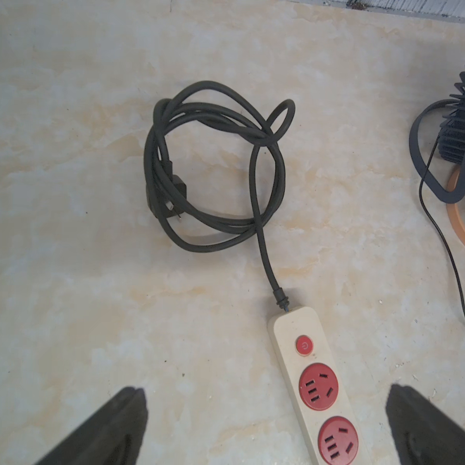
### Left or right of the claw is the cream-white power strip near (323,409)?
right

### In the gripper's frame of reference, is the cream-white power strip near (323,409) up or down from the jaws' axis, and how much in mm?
down 133 millimeters

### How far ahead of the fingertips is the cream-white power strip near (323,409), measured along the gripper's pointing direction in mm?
around 78 millimeters

